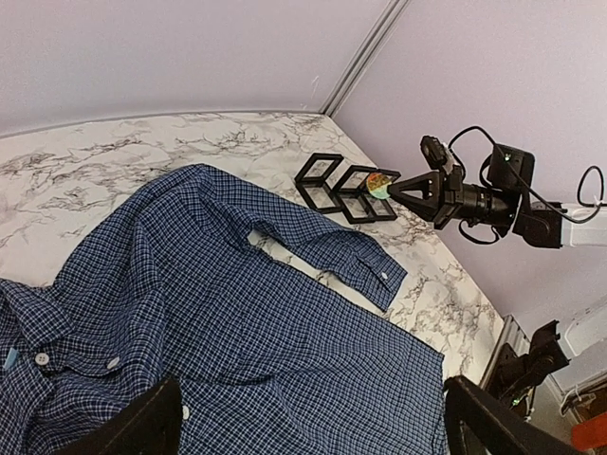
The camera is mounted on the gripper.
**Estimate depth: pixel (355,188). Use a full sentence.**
The depth of pixel (355,188) is 62.1 centimetres.

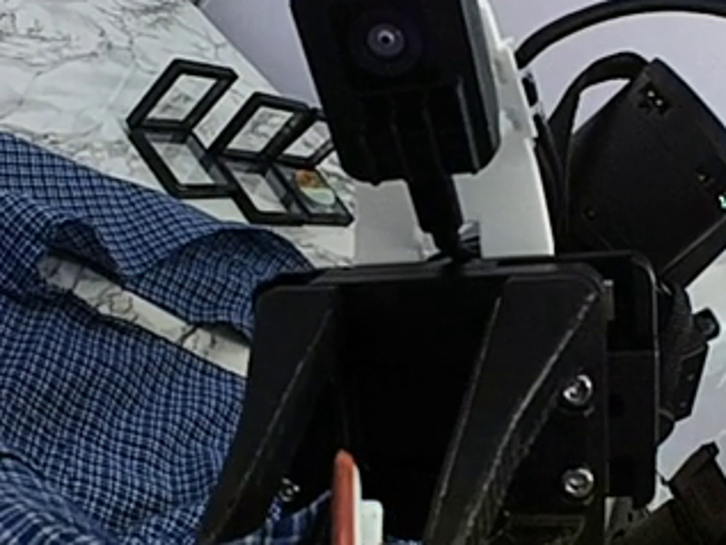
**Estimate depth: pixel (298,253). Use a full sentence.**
The depth of pixel (298,253) is 58.3 centimetres.

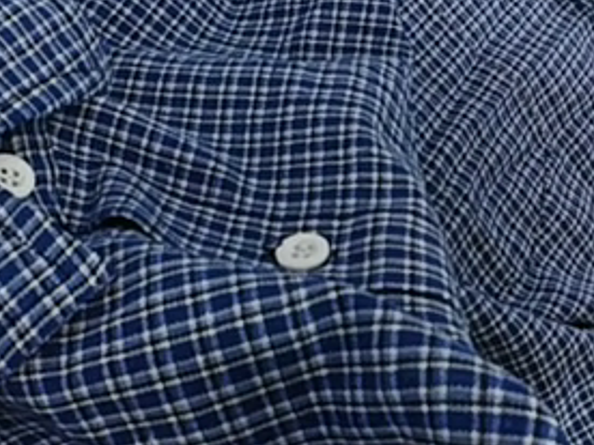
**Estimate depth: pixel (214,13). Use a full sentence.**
The depth of pixel (214,13) is 23.1 centimetres.

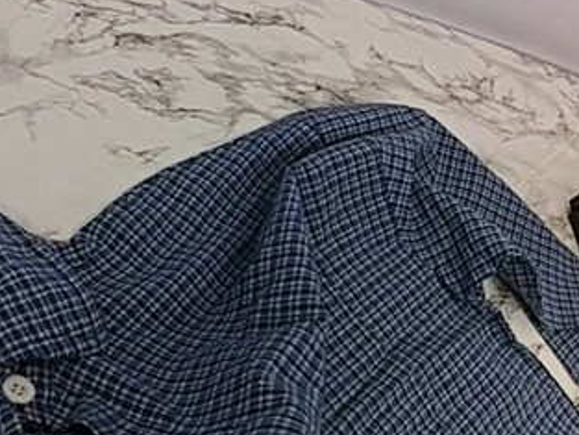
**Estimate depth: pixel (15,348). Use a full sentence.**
The depth of pixel (15,348) is 20.7 centimetres.

